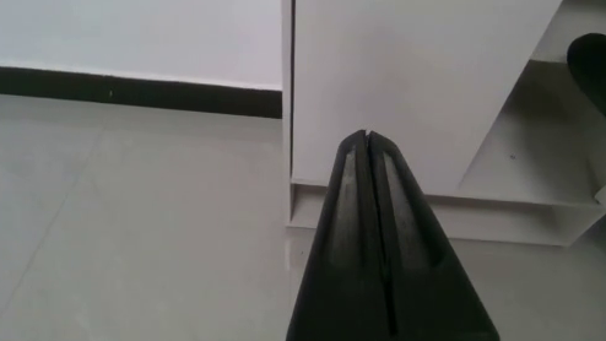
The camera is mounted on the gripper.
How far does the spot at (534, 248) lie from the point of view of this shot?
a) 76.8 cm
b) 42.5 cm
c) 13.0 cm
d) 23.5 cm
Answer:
a
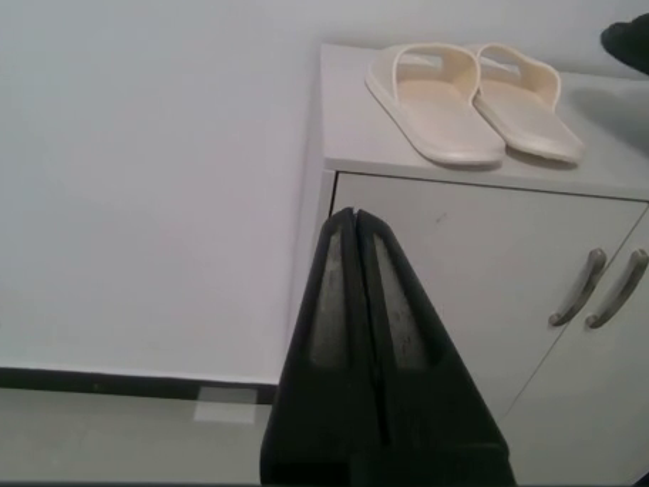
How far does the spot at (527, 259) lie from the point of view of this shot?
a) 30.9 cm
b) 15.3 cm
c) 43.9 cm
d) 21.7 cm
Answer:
c
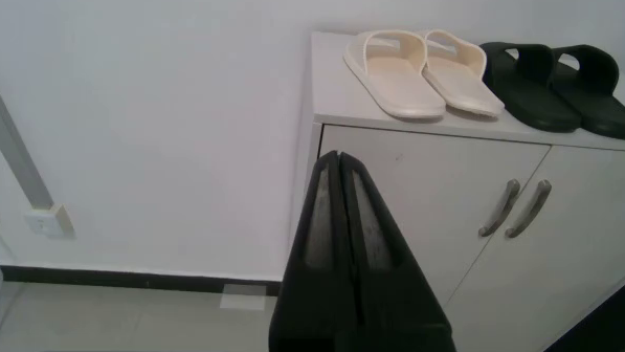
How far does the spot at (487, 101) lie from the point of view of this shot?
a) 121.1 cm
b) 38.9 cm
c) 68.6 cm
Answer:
b
